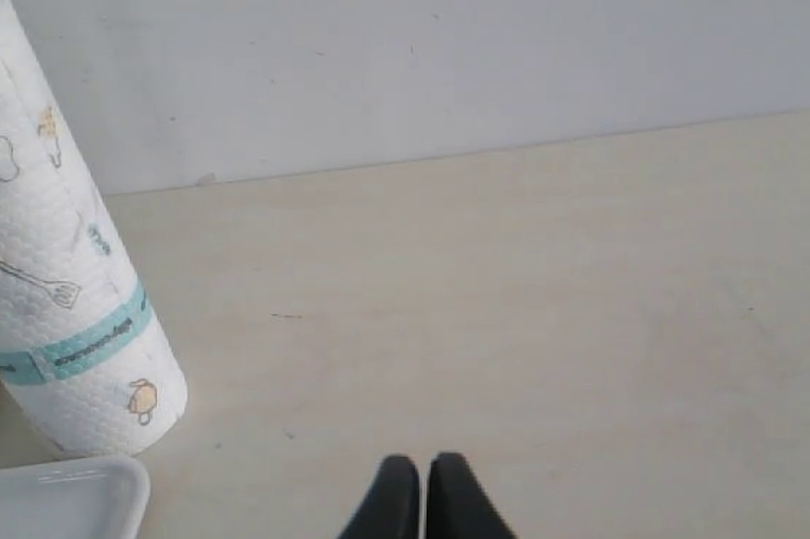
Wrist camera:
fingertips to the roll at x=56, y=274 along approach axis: 21.7 cm
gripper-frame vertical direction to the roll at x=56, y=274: down
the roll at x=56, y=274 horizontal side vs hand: left
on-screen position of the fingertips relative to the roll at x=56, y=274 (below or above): below
